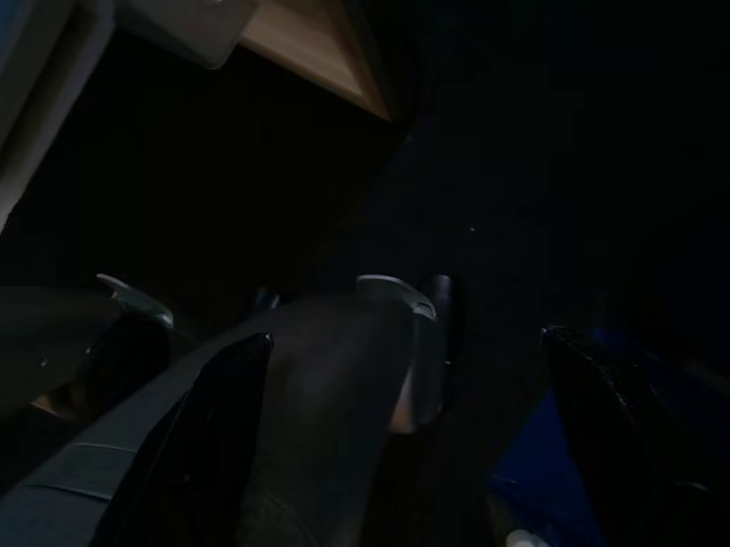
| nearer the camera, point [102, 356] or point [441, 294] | point [102, 356] |
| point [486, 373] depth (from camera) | 0.60 m |
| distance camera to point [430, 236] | 0.62 m |
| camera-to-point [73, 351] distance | 0.29 m |
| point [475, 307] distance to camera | 0.61 m |
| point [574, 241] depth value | 0.59 m |
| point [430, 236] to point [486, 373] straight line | 0.19 m |
